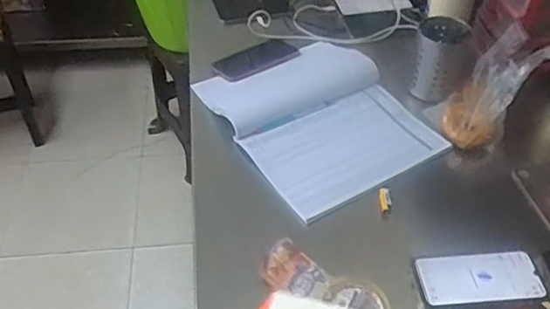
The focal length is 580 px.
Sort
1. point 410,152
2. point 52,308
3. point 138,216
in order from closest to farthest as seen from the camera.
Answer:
point 410,152 → point 52,308 → point 138,216

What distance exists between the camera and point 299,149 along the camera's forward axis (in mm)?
932

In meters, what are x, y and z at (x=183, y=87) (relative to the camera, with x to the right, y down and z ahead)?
(-0.285, -0.208, 1.795)

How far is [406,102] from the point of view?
1041mm

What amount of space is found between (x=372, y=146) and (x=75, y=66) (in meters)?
1.352

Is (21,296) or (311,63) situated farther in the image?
(21,296)

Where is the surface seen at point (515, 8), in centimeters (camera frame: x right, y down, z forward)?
(42.3, -25.7, 101.1)

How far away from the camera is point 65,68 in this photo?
6.383 ft

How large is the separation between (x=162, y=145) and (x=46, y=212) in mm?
416

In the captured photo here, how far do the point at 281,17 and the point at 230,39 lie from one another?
33.4cm

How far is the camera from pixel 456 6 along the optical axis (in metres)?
1.035

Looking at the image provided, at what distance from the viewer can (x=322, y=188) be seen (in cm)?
87.6

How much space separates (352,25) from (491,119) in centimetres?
42.0

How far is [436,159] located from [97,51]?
139.5 cm

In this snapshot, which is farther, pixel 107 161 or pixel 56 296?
pixel 107 161

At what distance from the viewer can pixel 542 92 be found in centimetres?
107.0

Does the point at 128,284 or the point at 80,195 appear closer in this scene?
the point at 128,284

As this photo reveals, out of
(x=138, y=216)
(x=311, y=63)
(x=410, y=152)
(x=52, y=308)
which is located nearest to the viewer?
(x=410, y=152)

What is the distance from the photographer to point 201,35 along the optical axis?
57.62 inches

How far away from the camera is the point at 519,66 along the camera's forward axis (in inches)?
35.65

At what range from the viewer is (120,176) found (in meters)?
1.768

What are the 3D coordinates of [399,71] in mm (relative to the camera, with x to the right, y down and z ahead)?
(253, -169, 1169)

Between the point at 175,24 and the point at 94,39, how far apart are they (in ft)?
2.067
